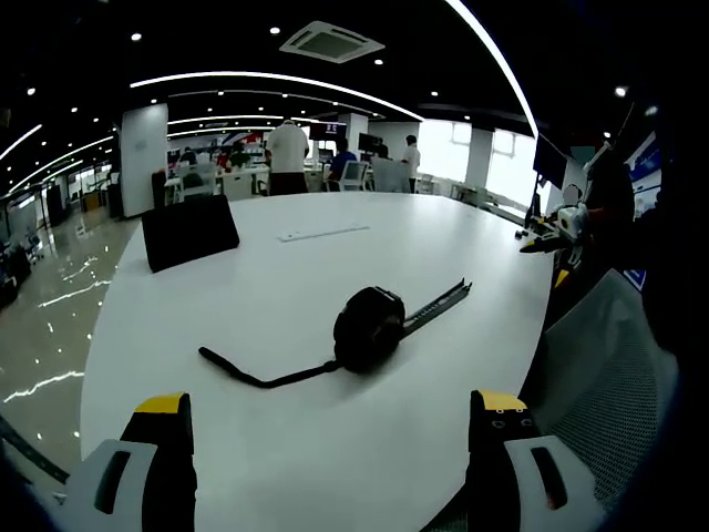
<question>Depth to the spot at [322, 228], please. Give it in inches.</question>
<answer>25.8 in.</answer>
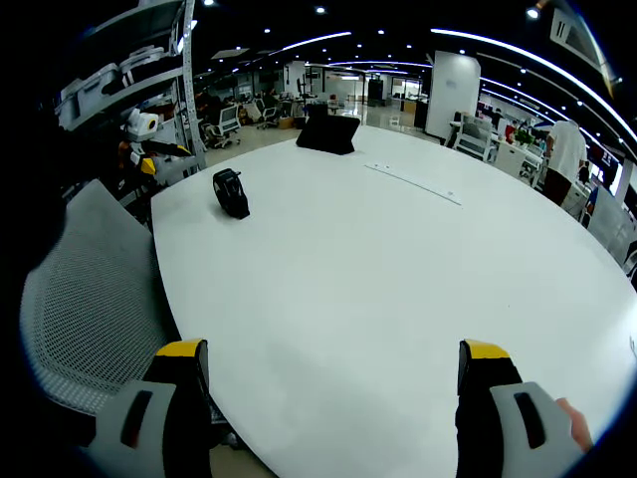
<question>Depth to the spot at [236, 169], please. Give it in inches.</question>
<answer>23.7 in.</answer>
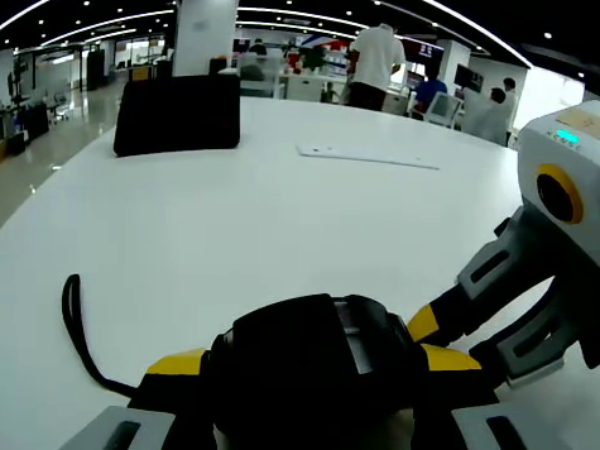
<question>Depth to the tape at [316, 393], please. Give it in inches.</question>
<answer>2.7 in.</answer>
